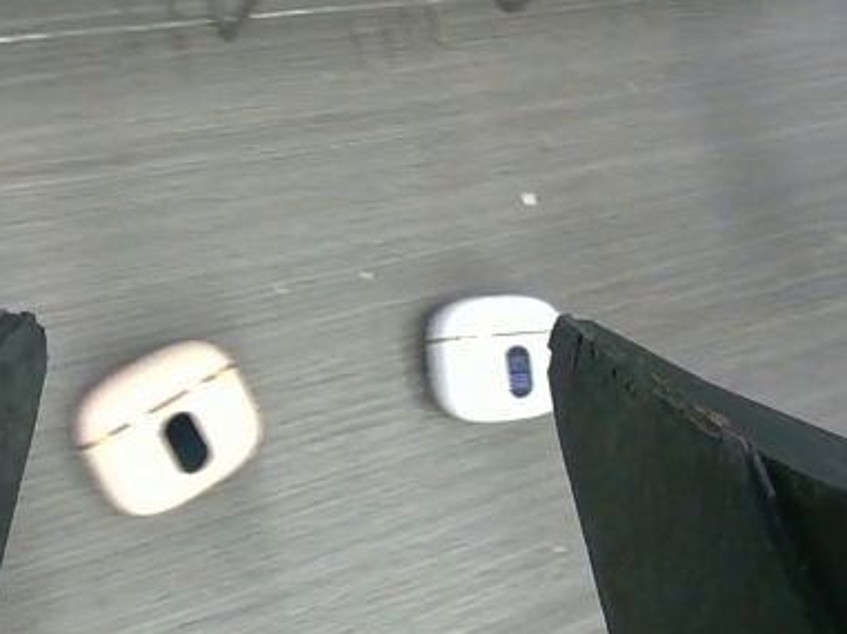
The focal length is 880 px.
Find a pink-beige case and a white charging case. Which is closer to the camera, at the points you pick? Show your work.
Pink-beige case: at (167, 428), depth ≈ 25.9 cm
White charging case: at (492, 357), depth ≈ 30.3 cm
Comparison: 25.9 < 30.3
Closer: pink-beige case
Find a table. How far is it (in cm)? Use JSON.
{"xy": [759, 212], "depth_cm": 39.2}
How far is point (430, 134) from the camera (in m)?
0.341
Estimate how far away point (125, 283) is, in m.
0.288
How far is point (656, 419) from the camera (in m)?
0.106
